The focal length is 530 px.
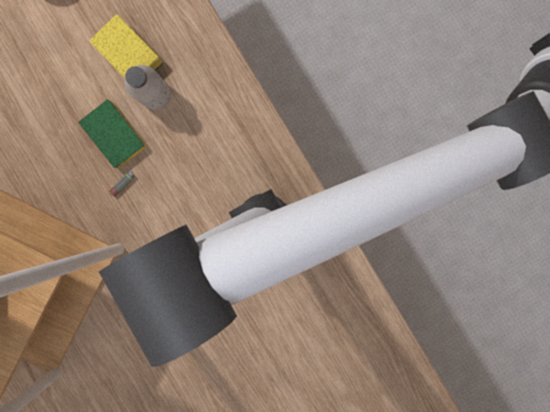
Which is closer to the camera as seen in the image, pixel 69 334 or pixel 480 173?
pixel 480 173

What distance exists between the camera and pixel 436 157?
45.6cm

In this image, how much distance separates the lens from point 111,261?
2.994ft

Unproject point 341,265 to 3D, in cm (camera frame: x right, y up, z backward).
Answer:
(11.6, -10.4, -92.4)

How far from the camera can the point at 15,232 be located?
0.91 meters

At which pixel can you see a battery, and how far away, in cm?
[122,184], 90.6 cm

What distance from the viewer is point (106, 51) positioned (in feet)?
2.88

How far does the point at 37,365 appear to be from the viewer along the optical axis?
91.1 cm

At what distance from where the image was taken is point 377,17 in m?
1.71

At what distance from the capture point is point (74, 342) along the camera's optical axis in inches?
36.29

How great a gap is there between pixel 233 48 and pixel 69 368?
626 millimetres

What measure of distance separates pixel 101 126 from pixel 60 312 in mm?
327

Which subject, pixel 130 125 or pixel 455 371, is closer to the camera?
pixel 130 125

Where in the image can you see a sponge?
[124,46]

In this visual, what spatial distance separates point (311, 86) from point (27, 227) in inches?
41.73

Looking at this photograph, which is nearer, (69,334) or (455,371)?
(69,334)

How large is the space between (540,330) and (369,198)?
1.59m

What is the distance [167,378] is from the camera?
3.030 ft

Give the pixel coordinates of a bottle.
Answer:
(147, 87)

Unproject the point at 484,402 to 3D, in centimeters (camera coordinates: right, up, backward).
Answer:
(68.3, -64.4, -173.0)
